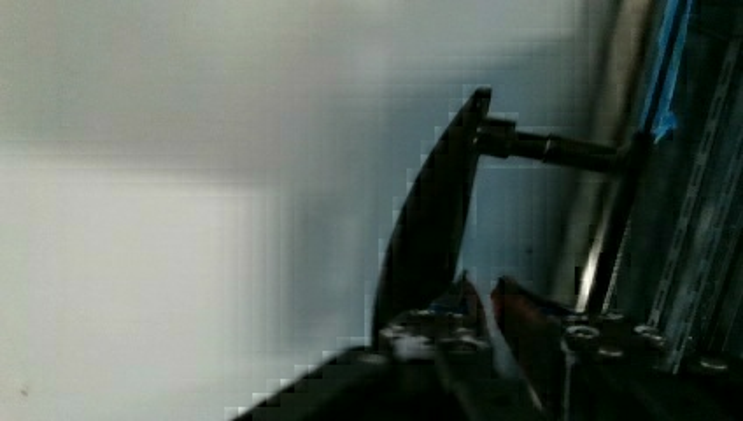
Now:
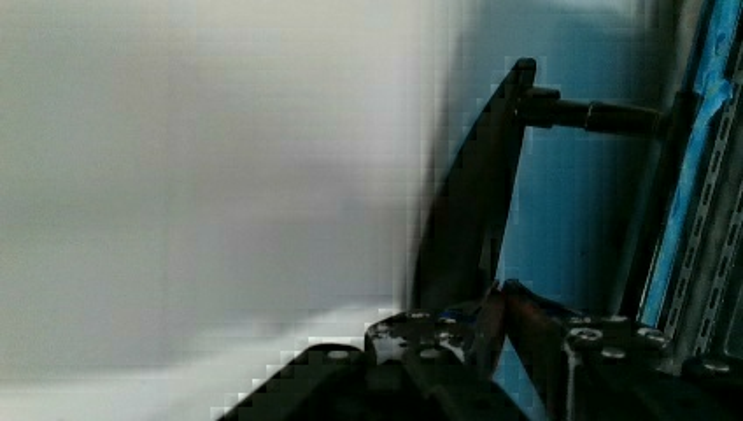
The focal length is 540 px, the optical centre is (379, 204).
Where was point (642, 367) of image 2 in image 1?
on the gripper
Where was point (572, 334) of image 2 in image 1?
on the gripper
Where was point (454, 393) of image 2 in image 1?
on the gripper
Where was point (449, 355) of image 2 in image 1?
on the gripper
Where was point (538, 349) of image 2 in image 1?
on the gripper
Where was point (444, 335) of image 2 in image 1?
on the gripper
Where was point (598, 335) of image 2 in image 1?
on the gripper
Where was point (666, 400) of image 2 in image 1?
on the gripper
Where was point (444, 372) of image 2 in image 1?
on the gripper
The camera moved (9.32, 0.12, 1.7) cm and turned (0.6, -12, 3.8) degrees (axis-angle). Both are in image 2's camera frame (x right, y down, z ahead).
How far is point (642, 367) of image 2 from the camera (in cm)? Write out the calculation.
Match in image 1: it moves with the camera, so can't triangulate
Depth by eye ~ 10.5 cm
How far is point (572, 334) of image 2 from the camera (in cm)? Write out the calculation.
Match in image 1: it moves with the camera, so can't triangulate
Depth by eye ~ 12.8 cm
